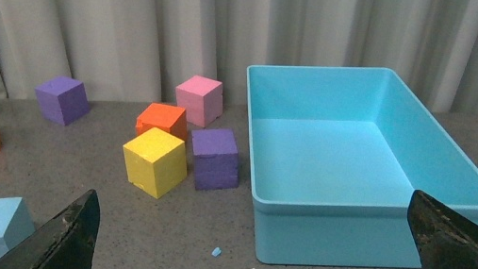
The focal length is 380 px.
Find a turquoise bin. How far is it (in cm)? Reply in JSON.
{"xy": [343, 140], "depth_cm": 61.1}
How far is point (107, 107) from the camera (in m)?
0.72
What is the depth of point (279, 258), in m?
0.40
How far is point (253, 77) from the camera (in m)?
0.64
